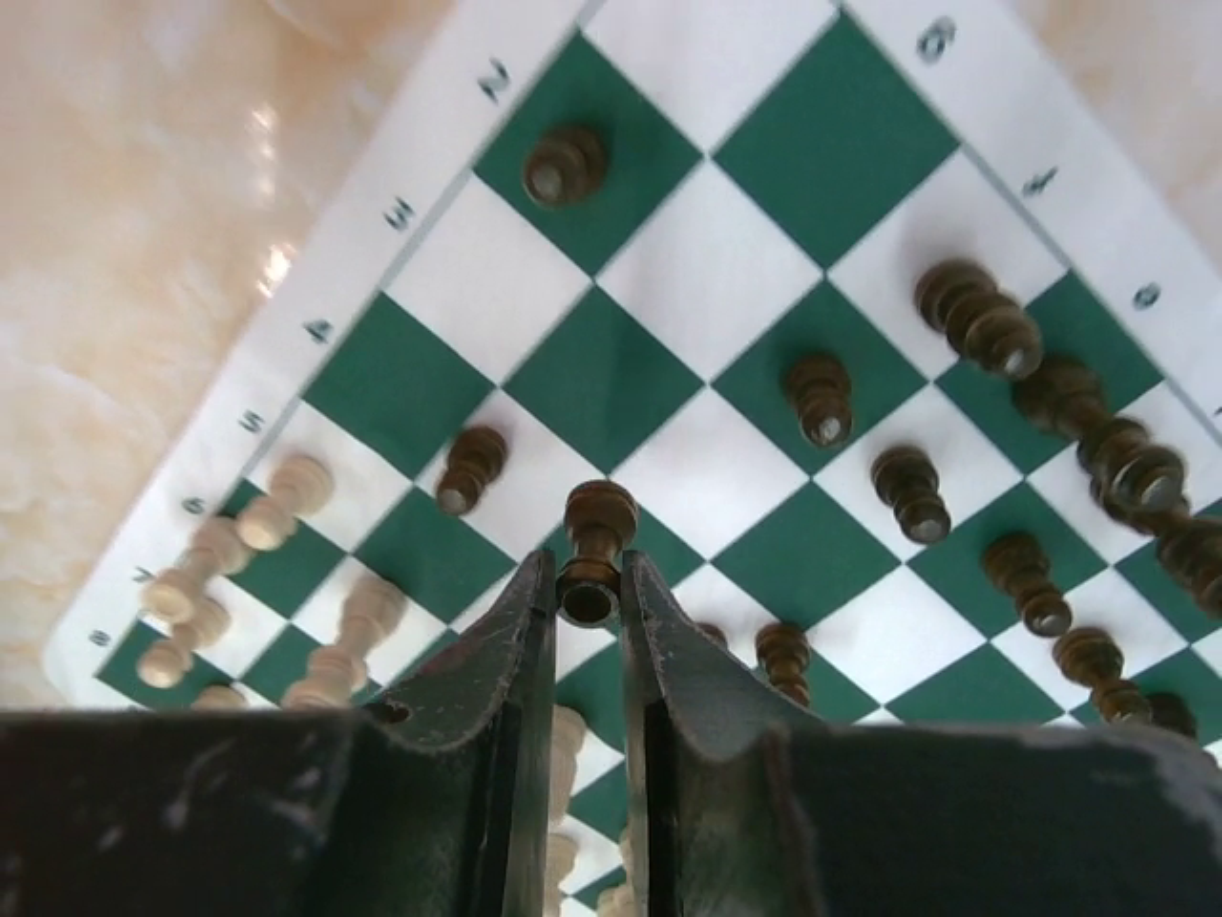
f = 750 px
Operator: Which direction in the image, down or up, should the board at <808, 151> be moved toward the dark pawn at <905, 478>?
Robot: Down.
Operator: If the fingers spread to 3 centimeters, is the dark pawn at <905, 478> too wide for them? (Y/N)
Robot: N.
